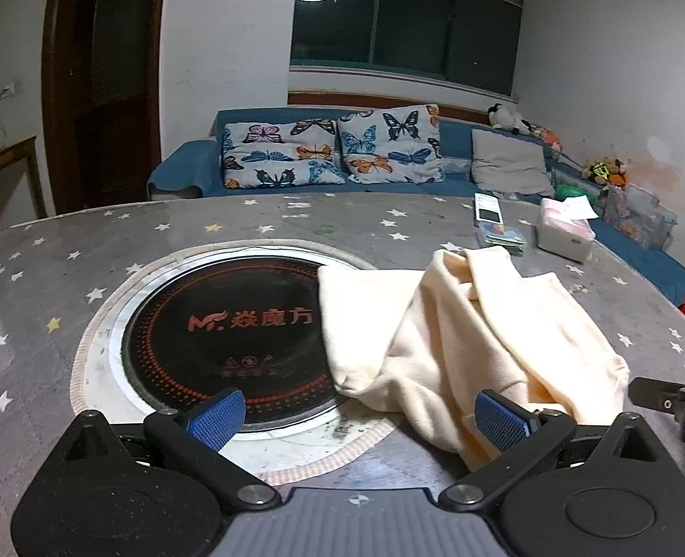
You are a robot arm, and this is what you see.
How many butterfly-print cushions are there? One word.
Two
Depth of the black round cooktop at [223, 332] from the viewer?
1.0 feet.
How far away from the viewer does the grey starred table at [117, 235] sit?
1.5 feet.
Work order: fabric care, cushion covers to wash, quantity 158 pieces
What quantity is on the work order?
158 pieces
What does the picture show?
A gripper reaches over a round table with a starred cover, a black cooktop and a crumpled cream cloth, with a sofa behind.
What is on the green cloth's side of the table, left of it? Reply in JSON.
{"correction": "the cloth is cream, not green", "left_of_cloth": "a round black cooktop"}
